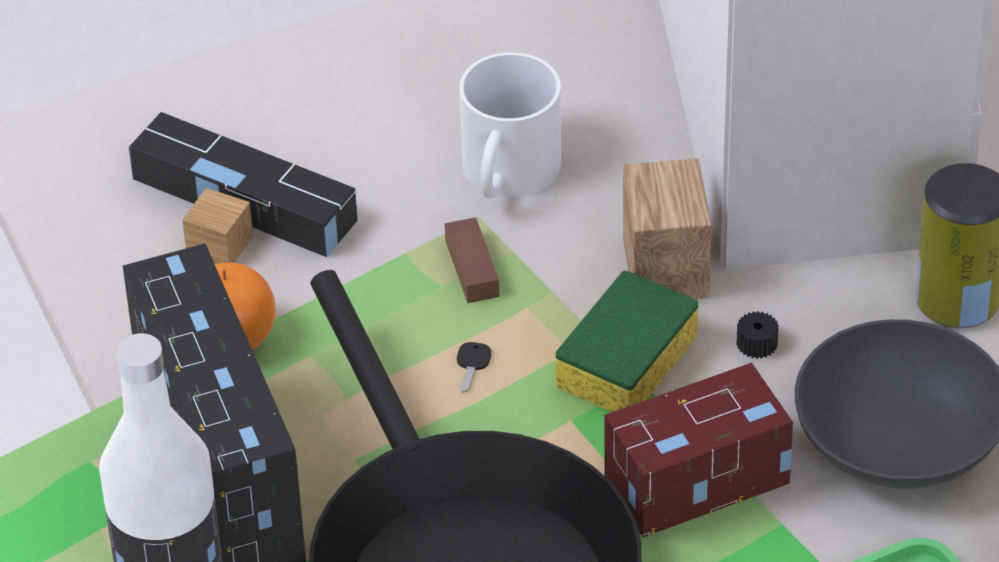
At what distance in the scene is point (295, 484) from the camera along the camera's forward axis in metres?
2.55

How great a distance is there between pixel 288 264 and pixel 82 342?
17.8cm

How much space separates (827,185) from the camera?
9.190ft

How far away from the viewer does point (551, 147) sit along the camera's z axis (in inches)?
114.08

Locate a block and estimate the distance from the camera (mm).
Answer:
(219, 225), 2845 mm

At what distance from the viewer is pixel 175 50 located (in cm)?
430.8

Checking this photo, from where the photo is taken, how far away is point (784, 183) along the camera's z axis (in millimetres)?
2794

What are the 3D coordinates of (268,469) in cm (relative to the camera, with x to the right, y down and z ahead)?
(-16.2, 13.3, 253.3)

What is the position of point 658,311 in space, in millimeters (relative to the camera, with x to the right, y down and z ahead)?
(122, 23, 2768)

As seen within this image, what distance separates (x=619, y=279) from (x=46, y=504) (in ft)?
1.55

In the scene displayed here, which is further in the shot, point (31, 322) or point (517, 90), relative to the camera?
point (31, 322)

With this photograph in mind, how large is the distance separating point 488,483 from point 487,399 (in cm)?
9.6

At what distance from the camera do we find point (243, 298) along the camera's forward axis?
2.76m

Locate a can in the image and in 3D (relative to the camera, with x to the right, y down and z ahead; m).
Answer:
(960, 246), at (0.349, -0.026, 2.736)

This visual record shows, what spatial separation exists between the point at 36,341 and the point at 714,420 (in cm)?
149.2

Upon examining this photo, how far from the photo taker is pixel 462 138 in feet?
9.55

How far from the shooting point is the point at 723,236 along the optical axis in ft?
9.30

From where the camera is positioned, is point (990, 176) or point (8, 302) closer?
point (990, 176)

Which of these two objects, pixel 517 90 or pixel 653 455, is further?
pixel 517 90
